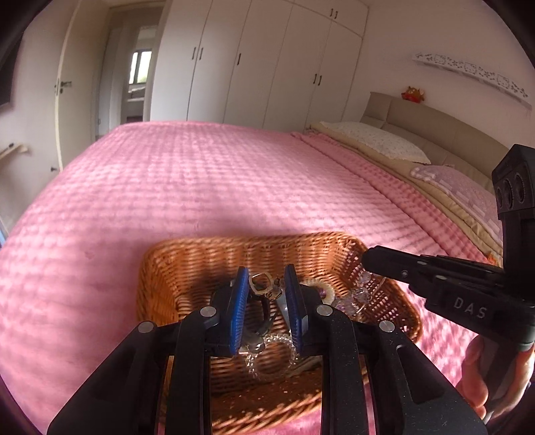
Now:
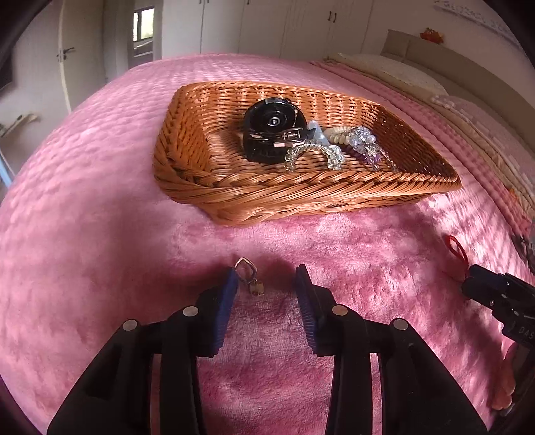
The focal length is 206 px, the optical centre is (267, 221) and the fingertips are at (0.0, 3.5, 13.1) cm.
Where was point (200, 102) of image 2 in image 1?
[168, 264]
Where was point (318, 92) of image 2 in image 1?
[289, 242]
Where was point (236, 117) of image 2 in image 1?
[205, 276]
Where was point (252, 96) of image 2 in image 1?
[221, 256]
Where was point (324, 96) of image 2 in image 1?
[296, 244]
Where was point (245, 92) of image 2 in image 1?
[213, 252]
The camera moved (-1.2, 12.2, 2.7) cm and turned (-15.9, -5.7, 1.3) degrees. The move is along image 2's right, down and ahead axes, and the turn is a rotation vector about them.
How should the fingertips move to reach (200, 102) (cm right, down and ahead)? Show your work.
In image 1: (168, 264)
Lens distortion: too large to triangulate
Estimated depth ≈ 19.2 cm
Right of the camera ≈ -7.4 cm
Down from the camera ≈ -13.2 cm
From the fingertips = (right, down, depth) - fingertips = (-7.4, -13.2, 19.2) - (0.0, 3.5, 13.1) = (-7.4, -16.7, 6.1) cm
Is that point where the fingertips would close? no
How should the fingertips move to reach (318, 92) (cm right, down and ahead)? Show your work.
In image 1: (289, 242)
Lens distortion: too large to triangulate
Estimated depth ≈ 22.7 cm
Right of the camera ≈ 6.7 cm
Down from the camera ≈ -17.0 cm
From the fingertips = (right, down, depth) - fingertips = (6.7, -17.0, 22.7) - (0.0, 3.5, 13.1) = (6.7, -20.5, 9.6) cm
Is that point where the fingertips would close? no
